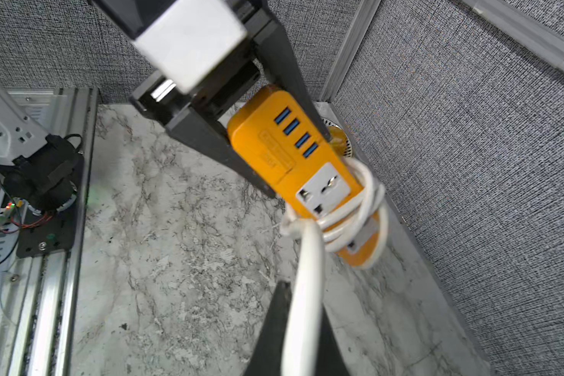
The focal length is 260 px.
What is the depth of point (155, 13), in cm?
7.7
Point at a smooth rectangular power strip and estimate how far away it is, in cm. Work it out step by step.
Pixel: (276, 138)
Opposite edges: (247, 102), (332, 210)
Size in pixels = √((332 − 247)² + (210 − 102)²) = 137 px
Actual size ≈ 9.3 cm
Depth = focal length × actual size ÷ size in pixels = 260 × 9.3 ÷ 137 = 17.6 cm
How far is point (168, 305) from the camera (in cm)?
44.0
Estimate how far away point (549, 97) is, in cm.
46.0
